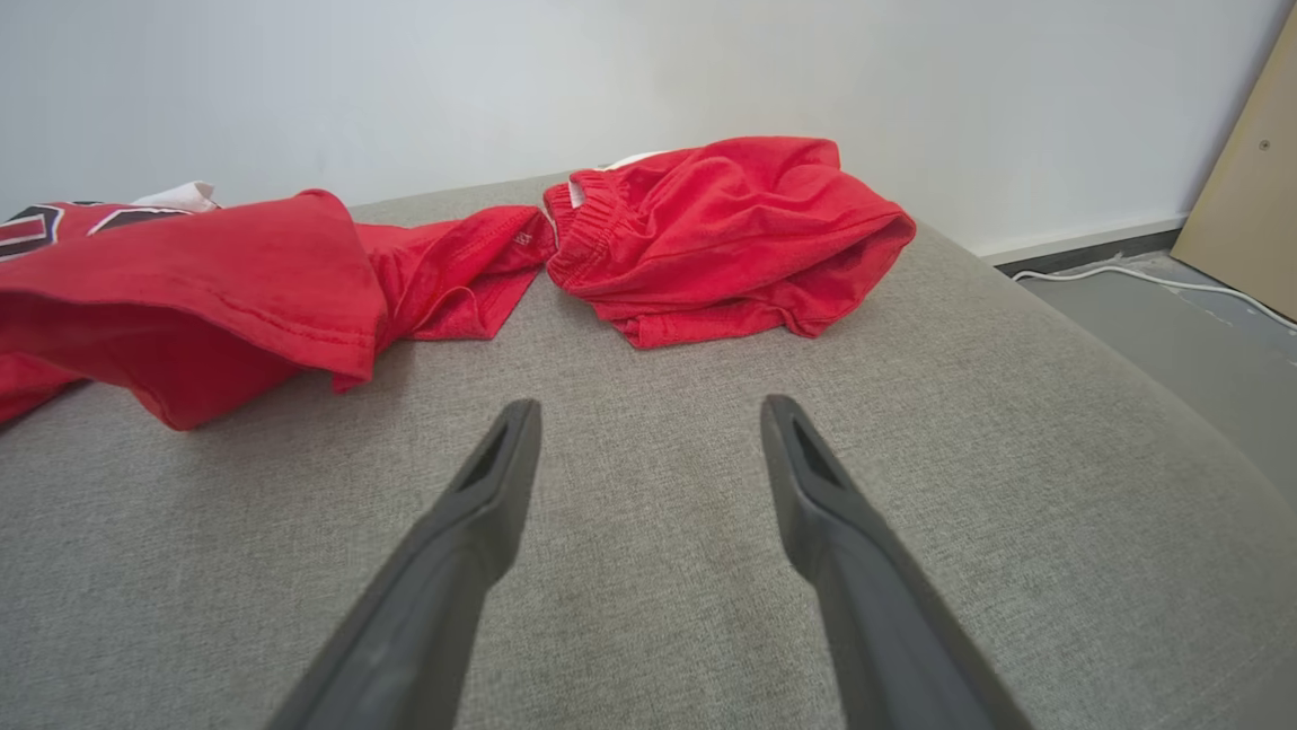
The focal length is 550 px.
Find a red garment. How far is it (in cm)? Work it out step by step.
Location: (728, 240)
Edges: (558, 252), (915, 228)
Apparent size = sqrt((915 - 558)^2 + (252 - 228)^2) = 358 px
Actual size ≈ 14.8 cm
Depth = focal length * actual size / apparent size = 550 * 14.8 / 358 = 22.7 cm
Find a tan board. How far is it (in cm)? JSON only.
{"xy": [1269, 235], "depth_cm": 73.6}
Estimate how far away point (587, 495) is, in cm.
19.7
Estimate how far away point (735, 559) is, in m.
0.18
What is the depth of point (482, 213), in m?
0.28
